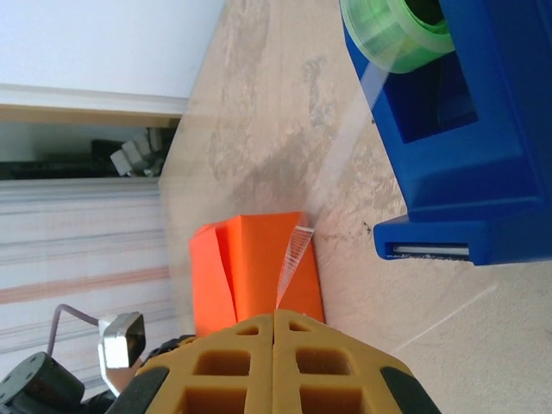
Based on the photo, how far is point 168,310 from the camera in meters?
0.88

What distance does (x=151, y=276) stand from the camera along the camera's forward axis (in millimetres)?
888

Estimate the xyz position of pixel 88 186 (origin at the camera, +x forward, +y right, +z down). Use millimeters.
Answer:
(884, -486, -48)

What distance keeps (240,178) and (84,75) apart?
1.285 ft

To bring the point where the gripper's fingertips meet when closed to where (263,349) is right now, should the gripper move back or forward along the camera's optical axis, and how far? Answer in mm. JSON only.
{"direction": "back", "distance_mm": 23}

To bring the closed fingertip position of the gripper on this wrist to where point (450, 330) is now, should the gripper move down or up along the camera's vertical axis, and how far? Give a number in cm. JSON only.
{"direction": "down", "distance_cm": 3.2}

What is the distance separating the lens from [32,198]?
32.36 inches

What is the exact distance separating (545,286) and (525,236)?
0.206ft

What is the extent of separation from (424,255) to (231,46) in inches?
15.11

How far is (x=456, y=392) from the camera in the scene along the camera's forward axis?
17.6cm

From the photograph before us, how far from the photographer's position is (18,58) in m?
0.52

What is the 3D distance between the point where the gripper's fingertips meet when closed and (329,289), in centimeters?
18.3

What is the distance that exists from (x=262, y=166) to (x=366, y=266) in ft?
0.56

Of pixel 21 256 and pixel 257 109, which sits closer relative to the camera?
pixel 257 109

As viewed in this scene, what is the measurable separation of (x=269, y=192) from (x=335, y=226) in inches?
4.32

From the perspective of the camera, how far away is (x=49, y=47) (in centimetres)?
51.6

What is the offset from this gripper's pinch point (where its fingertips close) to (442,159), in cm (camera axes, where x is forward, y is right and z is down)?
(2.5, 5.9, -5.0)

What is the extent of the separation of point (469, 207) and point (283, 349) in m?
0.08

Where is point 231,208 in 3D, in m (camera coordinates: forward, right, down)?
(0.449, -0.056, 0.004)

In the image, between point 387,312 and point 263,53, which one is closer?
point 387,312

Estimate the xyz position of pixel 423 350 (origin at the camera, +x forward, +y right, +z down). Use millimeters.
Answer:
(193, 86, 83)

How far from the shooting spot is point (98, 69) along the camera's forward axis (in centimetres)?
58.4

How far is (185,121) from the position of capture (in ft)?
2.11

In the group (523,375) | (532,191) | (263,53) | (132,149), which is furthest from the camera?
(132,149)

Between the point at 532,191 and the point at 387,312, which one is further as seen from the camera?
the point at 387,312

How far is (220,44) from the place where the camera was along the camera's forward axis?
44.6 centimetres

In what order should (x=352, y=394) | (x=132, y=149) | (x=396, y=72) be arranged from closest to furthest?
(x=352, y=394)
(x=396, y=72)
(x=132, y=149)
